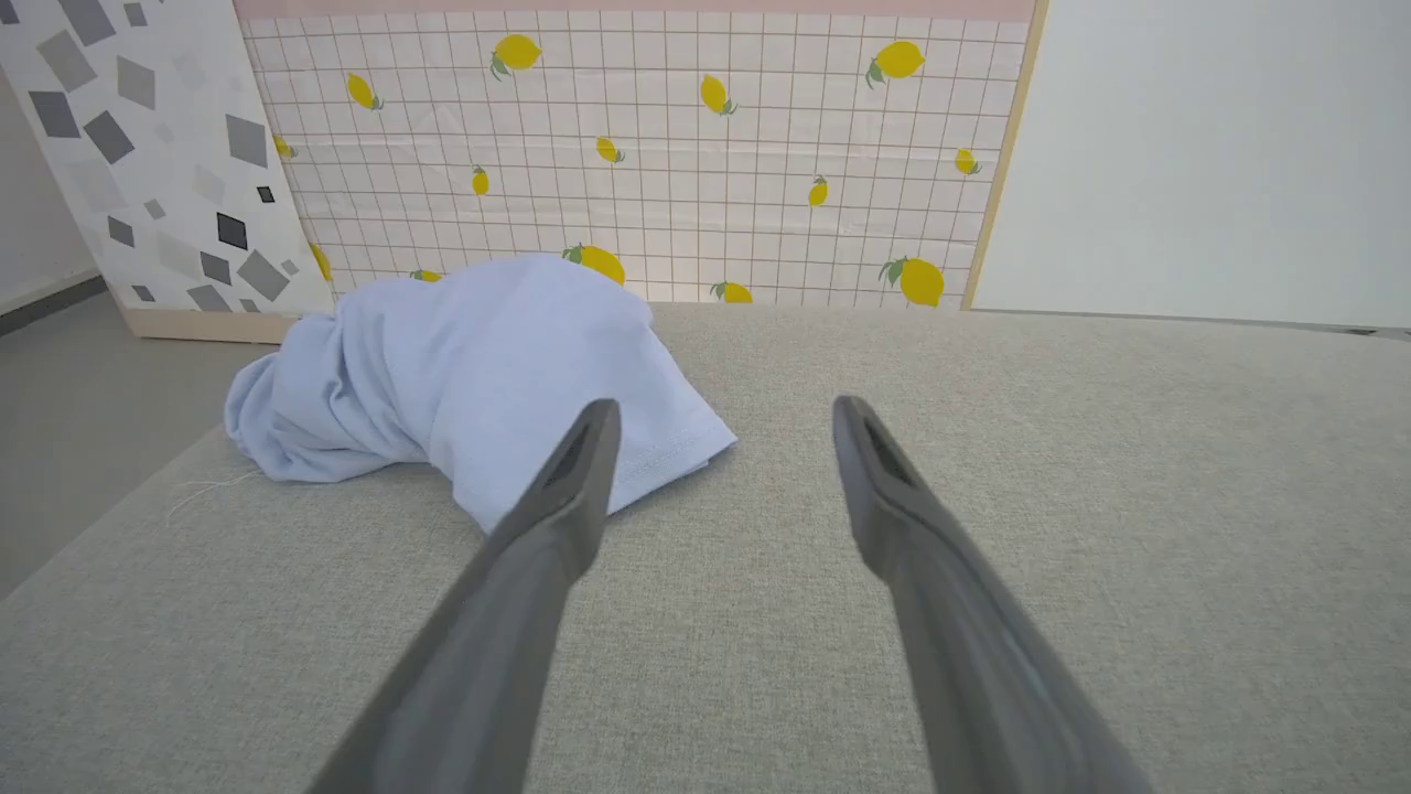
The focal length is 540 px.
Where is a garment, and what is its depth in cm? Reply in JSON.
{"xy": [448, 373], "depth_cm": 26.8}
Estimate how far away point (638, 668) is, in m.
0.205
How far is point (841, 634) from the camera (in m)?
0.215
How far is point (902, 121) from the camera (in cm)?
85.6
